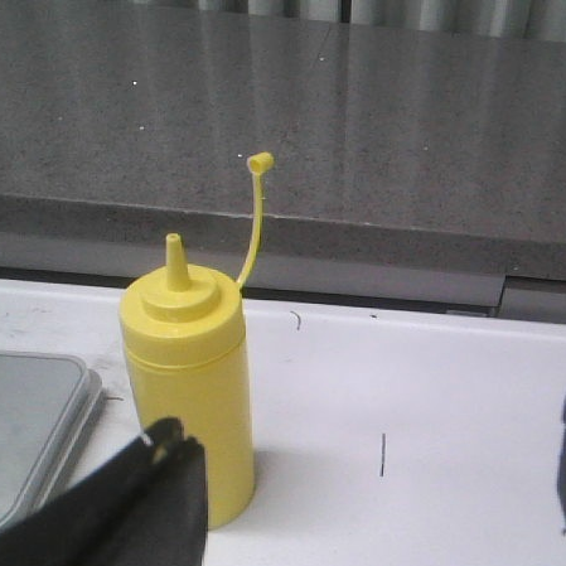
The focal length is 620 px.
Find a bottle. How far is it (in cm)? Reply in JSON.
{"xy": [183, 324], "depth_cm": 30.2}
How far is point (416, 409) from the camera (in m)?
0.487
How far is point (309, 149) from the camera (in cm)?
63.3
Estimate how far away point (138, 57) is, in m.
0.818
